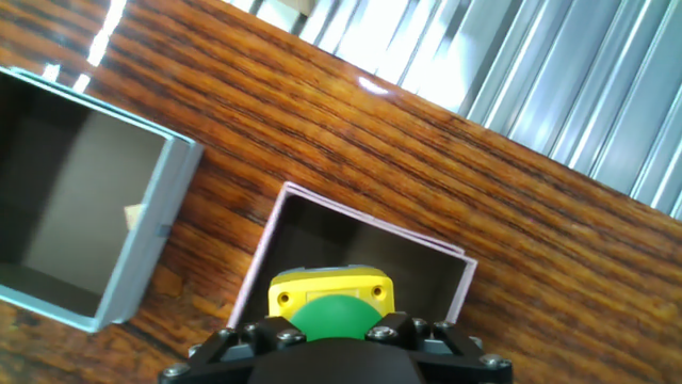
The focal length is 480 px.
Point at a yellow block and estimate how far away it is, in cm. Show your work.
Position in the image: (363, 283)
Edges: (269, 295), (393, 290)
Size in pixels = √((393 − 269)² + (295 − 290)²) = 124 px
True size ≈ 4.6 cm
Depth = focal length × true size / size in pixels = 480 × 4.6 / 124 = 17.8 cm
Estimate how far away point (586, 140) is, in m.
0.411
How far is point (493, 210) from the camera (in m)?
0.406
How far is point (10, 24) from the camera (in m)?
0.401
